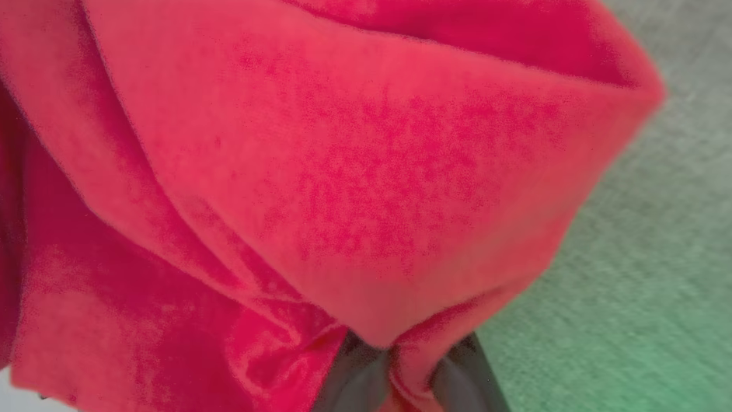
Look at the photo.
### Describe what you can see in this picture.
A soft red cloth is bunched up between two dark gripper fingers, in front of a grey-green textured surface.

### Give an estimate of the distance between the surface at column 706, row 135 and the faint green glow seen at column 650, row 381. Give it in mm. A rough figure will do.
56

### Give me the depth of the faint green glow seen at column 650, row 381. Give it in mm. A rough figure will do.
81

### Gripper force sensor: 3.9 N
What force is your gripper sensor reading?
3.9 N

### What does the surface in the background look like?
It is a grey-green surface with a slightly rough, fabric-like texture.

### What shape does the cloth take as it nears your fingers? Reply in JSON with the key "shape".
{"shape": "tapering to a narrow, gathered point"}

